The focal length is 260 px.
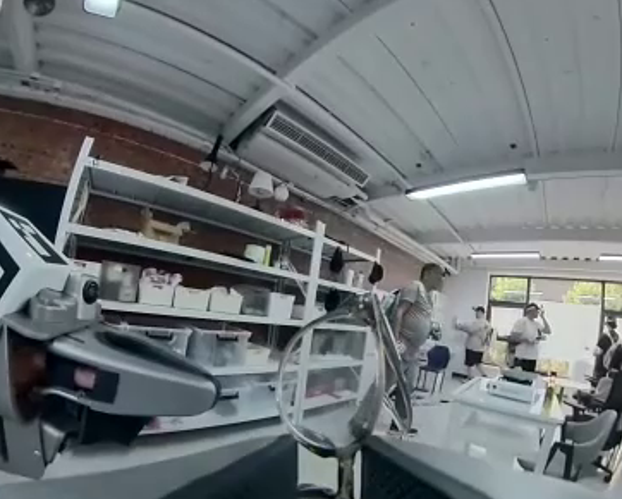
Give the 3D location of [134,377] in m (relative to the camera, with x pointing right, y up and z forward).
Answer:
(-0.104, -0.068, 0.121)

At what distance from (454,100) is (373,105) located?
658 mm

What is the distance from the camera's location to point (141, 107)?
6.570 ft

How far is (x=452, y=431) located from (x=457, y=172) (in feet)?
8.41

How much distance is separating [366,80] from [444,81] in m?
0.57

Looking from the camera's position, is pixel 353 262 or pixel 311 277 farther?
pixel 353 262

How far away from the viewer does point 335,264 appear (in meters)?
2.59

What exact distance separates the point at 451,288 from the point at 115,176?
5670mm

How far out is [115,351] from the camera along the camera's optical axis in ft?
0.42

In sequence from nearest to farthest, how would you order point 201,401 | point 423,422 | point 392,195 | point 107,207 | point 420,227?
point 201,401 → point 107,207 → point 423,422 → point 392,195 → point 420,227

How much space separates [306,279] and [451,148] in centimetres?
193.2

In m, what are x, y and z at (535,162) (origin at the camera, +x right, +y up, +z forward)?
(2.064, 0.936, 1.967)

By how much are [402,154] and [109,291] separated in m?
2.87

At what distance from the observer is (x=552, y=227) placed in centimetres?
300.0

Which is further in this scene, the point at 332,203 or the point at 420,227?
the point at 420,227

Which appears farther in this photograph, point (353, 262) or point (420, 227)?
point (420, 227)

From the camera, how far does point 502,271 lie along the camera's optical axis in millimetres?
4437

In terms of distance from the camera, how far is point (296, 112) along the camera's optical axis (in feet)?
7.47

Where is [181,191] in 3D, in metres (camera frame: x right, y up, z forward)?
(-0.900, 0.426, 1.753)

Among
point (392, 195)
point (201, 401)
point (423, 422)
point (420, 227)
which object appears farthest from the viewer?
point (420, 227)

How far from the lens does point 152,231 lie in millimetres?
1664

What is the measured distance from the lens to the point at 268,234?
8.808 feet

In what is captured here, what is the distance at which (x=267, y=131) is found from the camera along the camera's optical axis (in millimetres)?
2228
